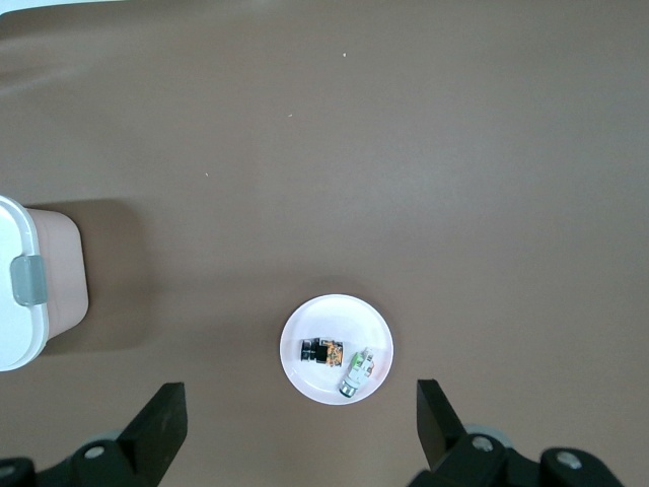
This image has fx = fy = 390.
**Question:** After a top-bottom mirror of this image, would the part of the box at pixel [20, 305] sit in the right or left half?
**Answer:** Left.

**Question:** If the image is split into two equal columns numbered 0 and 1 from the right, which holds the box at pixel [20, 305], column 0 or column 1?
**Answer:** Column 1.

